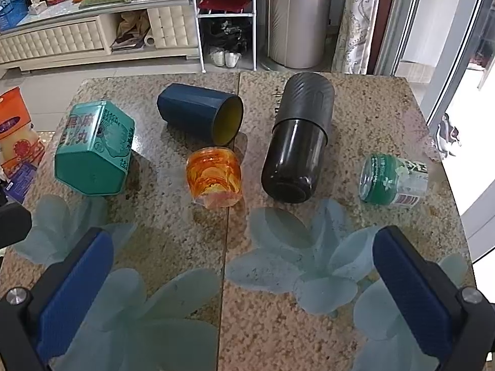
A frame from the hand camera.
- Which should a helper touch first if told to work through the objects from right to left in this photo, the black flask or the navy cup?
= the black flask
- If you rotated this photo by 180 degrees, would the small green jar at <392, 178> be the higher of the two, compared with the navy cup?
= yes
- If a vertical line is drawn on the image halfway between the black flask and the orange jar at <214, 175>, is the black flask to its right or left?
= right
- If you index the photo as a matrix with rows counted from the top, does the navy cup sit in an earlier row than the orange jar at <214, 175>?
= yes
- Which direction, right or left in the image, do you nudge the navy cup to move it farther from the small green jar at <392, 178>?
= left
